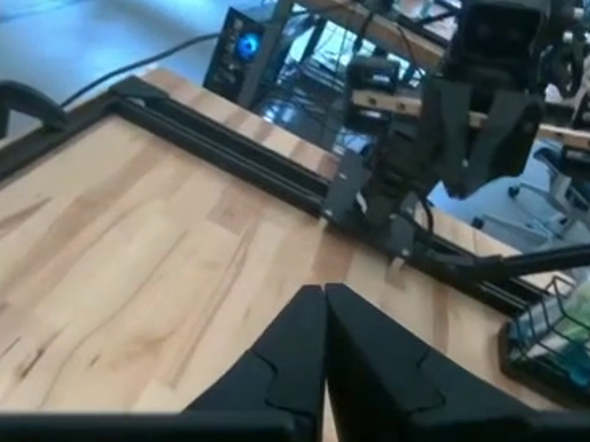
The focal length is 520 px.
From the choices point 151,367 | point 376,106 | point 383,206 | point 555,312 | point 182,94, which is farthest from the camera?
point 182,94

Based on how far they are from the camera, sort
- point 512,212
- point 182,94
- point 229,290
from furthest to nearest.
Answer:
point 512,212
point 182,94
point 229,290

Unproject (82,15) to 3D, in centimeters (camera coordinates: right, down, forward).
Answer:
(-119.2, -115.5, 285.5)

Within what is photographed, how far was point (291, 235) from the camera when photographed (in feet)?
2.06

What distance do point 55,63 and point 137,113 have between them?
2002 millimetres

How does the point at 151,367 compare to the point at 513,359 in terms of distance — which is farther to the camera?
the point at 513,359

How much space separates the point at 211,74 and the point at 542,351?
2266 mm

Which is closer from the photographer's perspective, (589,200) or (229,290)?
(229,290)

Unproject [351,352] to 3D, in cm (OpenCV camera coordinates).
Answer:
(0.9, 2.0, 8.0)

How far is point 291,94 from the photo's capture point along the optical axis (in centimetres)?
264.4

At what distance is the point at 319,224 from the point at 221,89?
2.02 m

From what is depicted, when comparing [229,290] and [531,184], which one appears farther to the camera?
[531,184]

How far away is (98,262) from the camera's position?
475mm

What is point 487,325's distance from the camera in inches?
25.64

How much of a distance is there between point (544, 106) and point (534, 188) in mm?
3112

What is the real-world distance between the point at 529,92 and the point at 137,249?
36.5cm

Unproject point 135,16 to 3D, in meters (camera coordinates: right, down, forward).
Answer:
(-0.966, -1.236, 3.096)

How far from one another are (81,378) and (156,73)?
1.822 feet

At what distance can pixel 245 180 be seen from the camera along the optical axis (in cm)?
67.7

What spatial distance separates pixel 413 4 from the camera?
196.2cm

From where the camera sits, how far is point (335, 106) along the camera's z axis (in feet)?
8.82

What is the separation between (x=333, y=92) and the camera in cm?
279.9

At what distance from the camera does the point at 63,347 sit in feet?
1.30
